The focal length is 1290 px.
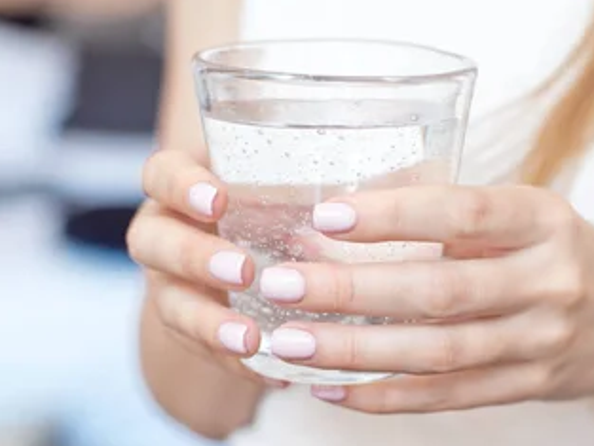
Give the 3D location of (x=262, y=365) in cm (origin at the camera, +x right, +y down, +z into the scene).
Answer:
(-2, 7, 62)

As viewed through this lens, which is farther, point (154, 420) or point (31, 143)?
point (31, 143)

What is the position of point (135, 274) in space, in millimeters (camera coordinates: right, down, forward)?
(-315, 100, 2529)

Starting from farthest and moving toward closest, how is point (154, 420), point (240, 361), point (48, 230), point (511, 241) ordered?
point (48, 230), point (154, 420), point (240, 361), point (511, 241)

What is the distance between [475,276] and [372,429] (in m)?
0.32

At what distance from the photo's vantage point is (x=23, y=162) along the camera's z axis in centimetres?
362

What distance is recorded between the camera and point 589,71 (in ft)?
2.52

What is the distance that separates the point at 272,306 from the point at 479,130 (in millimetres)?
257

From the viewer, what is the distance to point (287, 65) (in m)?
0.76

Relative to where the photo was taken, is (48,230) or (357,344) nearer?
(357,344)

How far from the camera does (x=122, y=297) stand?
246cm

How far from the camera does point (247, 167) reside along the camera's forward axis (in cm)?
61

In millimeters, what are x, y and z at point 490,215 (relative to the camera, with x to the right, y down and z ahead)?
(81, -3, 532)

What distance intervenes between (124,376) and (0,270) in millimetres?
369

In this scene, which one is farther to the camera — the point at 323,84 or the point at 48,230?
the point at 48,230

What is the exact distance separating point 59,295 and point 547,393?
193cm

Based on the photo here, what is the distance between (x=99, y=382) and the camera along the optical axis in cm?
240

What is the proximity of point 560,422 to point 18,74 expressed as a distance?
3.13 m

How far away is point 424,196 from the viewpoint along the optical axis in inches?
20.7

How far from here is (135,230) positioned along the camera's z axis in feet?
2.12

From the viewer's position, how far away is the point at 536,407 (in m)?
0.81

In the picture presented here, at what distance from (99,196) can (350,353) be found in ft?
9.51

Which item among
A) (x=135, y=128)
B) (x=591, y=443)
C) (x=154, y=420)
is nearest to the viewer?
(x=591, y=443)
